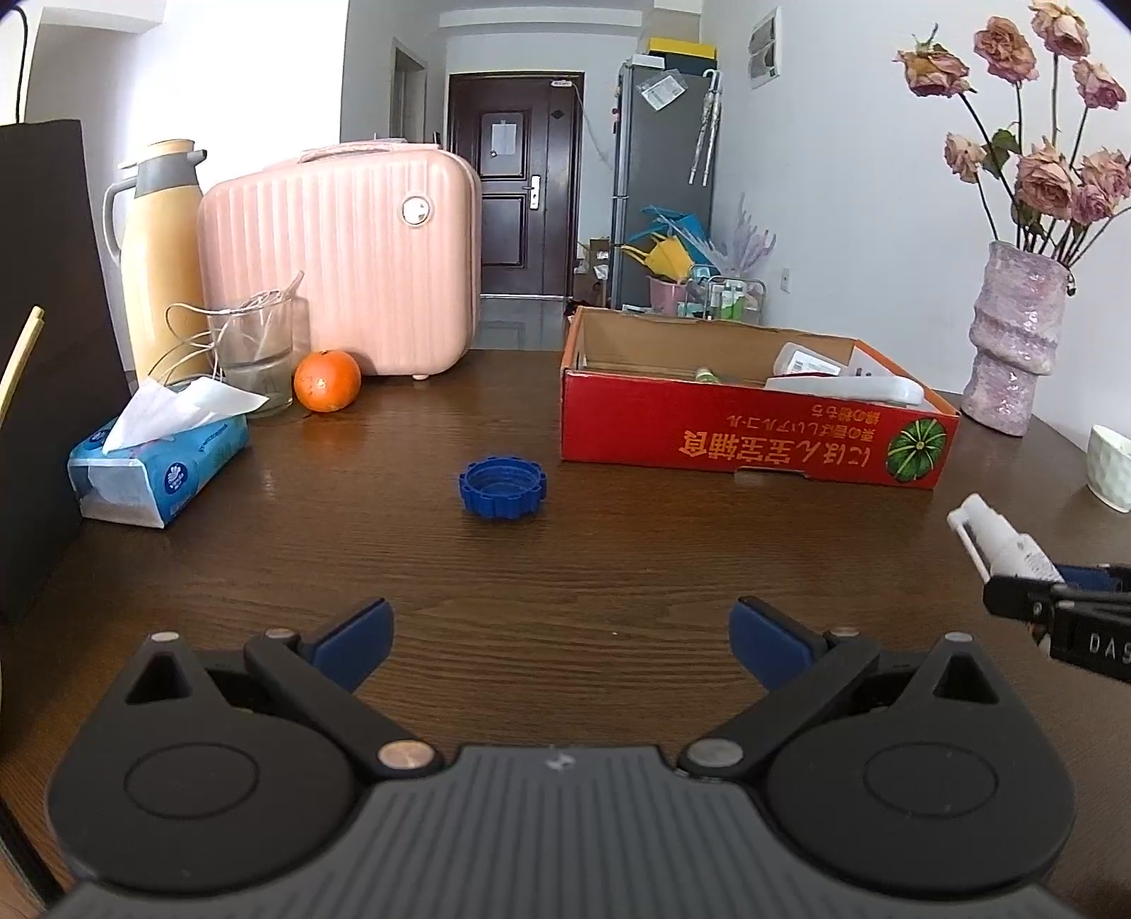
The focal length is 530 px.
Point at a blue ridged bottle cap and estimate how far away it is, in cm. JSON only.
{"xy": [504, 488], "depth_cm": 32.7}
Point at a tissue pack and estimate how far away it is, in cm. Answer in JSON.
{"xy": [156, 471], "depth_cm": 26.6}
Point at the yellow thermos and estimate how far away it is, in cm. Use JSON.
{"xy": [160, 255], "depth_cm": 42.6}
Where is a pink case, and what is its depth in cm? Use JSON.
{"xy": [340, 262], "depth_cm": 44.2}
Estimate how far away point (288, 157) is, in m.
2.07
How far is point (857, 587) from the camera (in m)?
0.27
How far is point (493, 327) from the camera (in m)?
3.64
